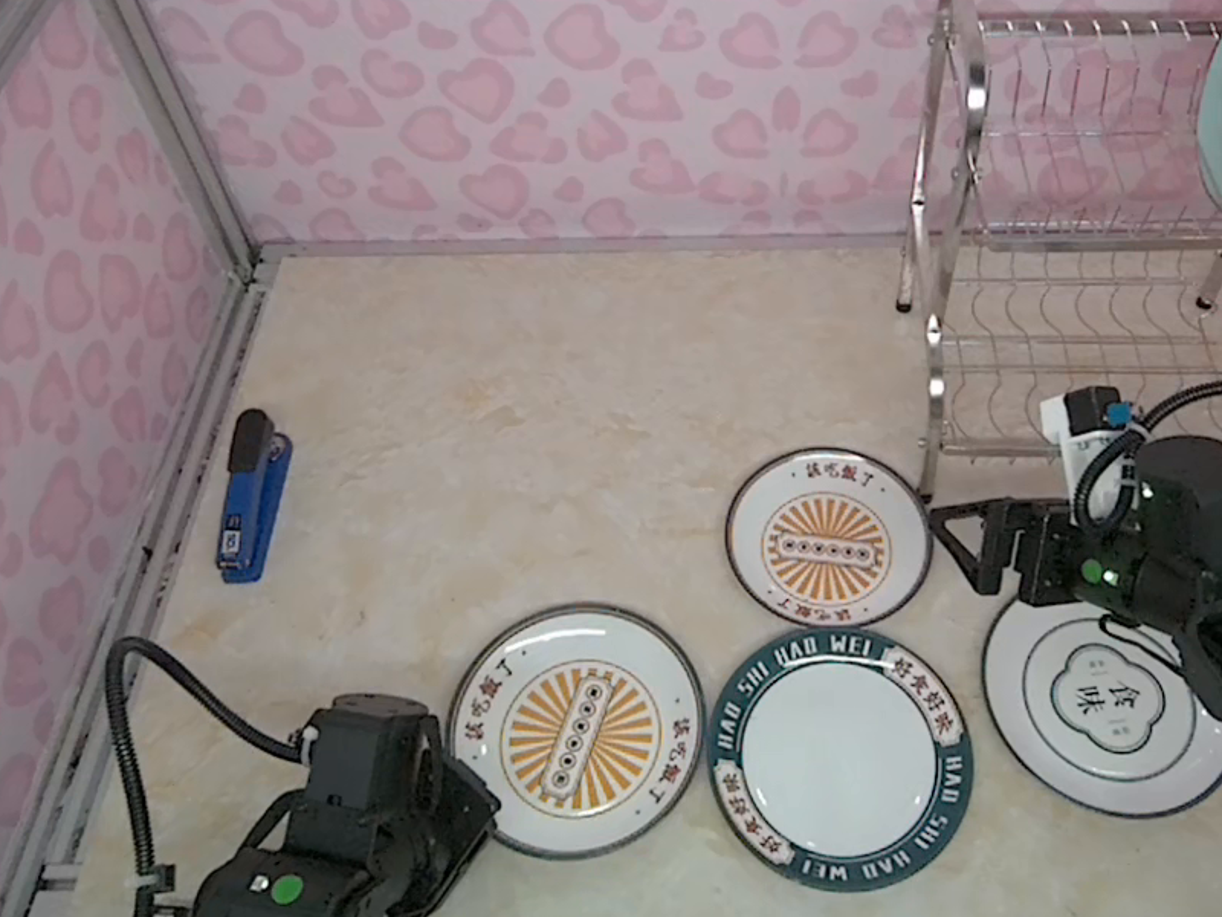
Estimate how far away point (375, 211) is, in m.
1.24
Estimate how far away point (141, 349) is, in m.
1.09
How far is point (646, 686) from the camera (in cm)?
91.3
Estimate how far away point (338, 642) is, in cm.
95.5
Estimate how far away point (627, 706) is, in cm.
90.4
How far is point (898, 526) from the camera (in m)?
1.00
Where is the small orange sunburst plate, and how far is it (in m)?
(834, 537), 0.998 m
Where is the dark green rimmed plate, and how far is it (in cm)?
(836, 763), 86.8 cm
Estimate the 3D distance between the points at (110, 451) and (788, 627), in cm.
63.8
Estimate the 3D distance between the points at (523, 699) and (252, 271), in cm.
60.8
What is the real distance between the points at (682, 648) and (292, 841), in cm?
34.6
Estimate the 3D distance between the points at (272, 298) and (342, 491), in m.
0.27
